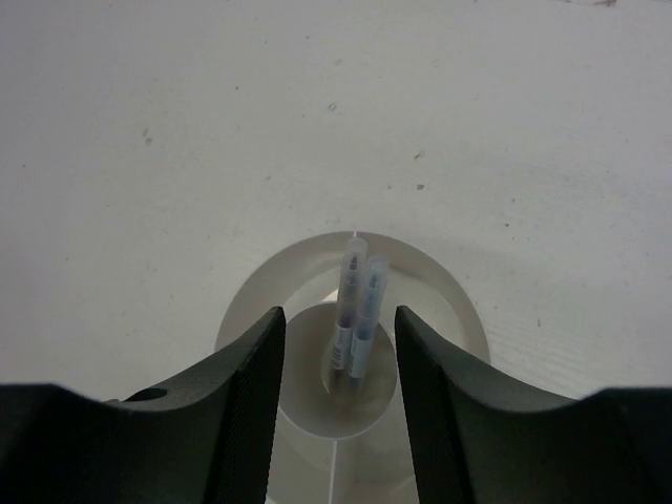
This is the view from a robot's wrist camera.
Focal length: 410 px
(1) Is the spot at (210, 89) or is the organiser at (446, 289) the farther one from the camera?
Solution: spot at (210, 89)
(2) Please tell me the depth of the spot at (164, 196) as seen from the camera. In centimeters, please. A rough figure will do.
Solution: 37
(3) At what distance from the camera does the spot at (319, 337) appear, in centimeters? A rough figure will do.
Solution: 21
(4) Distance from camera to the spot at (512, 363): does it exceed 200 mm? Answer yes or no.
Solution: Yes.
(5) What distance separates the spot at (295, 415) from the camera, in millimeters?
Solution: 189
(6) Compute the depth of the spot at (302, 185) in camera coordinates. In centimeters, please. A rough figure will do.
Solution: 35
